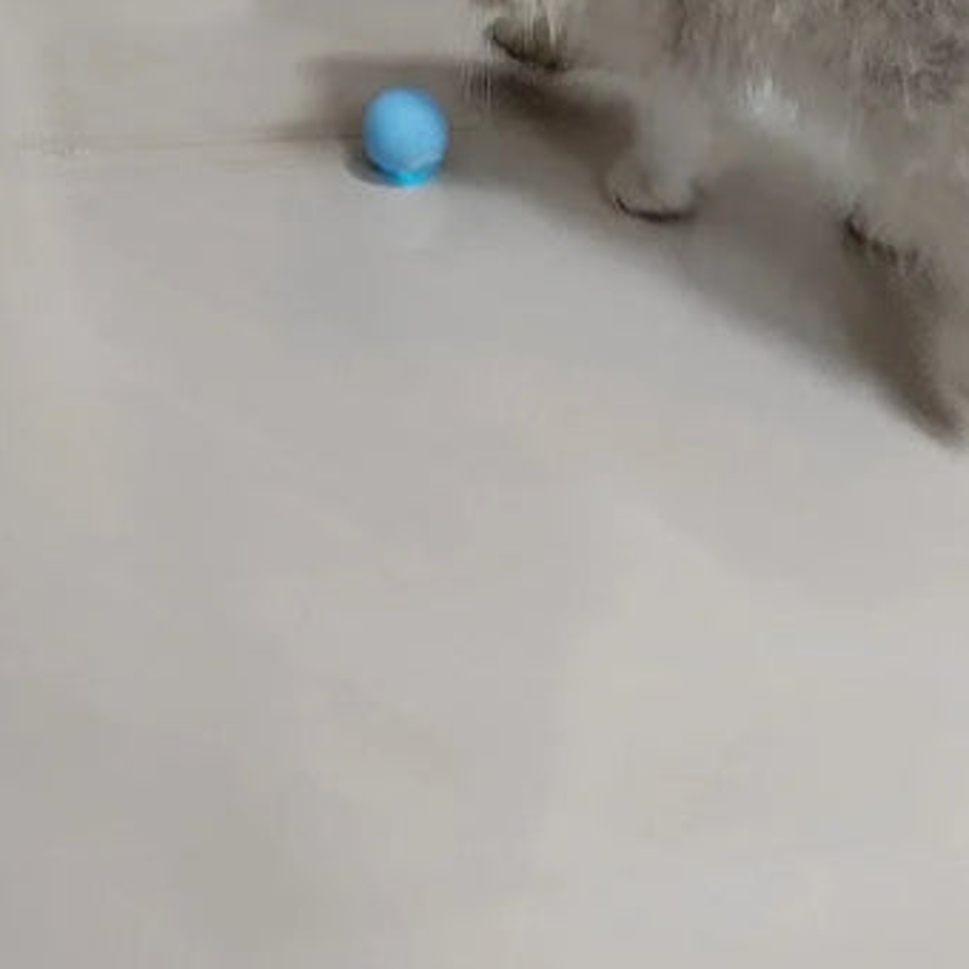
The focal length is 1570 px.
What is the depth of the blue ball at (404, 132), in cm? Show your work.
Edge pixels: (404, 88), (404, 187)
True size ≈ 7.5 cm
Size in pixels = 187 - 88 = 99 px
Distance = focal length · true size / size in pixels = 1570 · 7.5 / 99 = 118.9 cm
